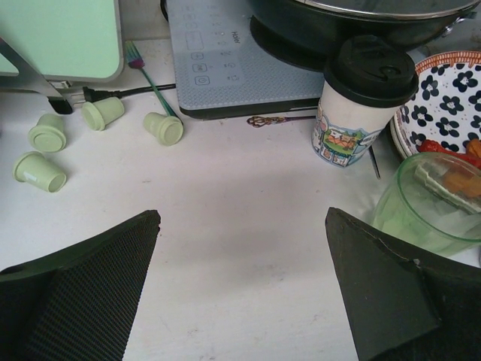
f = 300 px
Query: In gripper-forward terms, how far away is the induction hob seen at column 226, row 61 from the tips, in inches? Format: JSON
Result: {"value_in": 11.3}
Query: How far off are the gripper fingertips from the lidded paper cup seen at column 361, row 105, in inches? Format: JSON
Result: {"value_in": 7.6}
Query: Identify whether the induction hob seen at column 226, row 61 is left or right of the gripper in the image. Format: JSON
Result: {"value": "left"}
